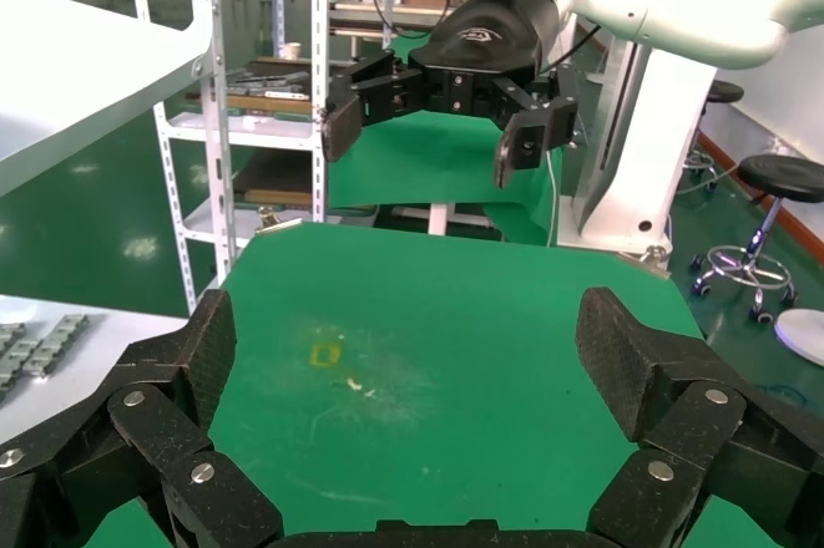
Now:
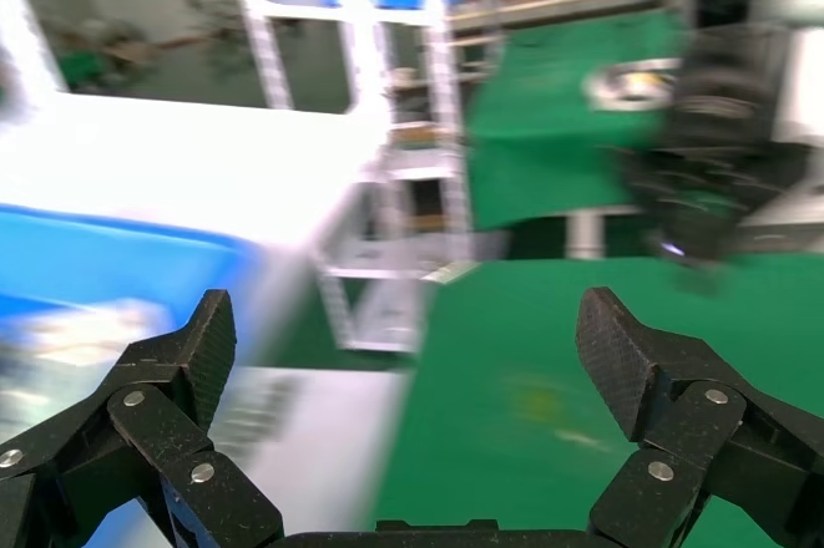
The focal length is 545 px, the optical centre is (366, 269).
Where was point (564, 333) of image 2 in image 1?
[362, 289]
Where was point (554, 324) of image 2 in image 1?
[356, 281]
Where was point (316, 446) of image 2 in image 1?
[92, 383]
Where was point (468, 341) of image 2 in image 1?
[267, 287]
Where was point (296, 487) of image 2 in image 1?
hidden
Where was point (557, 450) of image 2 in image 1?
[322, 391]
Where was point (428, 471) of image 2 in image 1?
hidden
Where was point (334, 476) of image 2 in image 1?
hidden
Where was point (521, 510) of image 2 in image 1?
[269, 443]
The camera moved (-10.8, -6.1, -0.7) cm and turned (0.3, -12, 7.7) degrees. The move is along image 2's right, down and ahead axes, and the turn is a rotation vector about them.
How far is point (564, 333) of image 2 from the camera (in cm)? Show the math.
Match in image 1: (362, 289)
Lens distortion: small
With the camera's turn undone = (362, 289) rotated by (-0.3, 12, -7.7) degrees = (480, 285)
Shift in x = 480 - 564 = -84 px
Pixels from centre = 480 - 366 = 114 px
Depth = (focal length * move right - pixels from centre * move ahead) / shift = (545 * (-10.8) - 114 * (-0.7)) / (-84) = (-5886 - (-79.8)) / (-84) = -5806.2 / (-84) = 69.1 cm
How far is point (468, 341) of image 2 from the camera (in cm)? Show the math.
Match in image 1: (267, 287)
Lens distortion: small
With the camera's turn undone = (267, 287) rotated by (-0.3, 12, -7.7) degrees = (385, 295)
Shift in x = 385 - 468 = -83 px
Pixels from centre = 385 - 366 = 19 px
Depth = (focal length * move right - pixels from centre * move ahead) / shift = (545 * (-10.8) - 19 * (-0.7)) / (-83) = (-5886 - (-13.3)) / (-83) = -5872.7 / (-83) = 70.8 cm
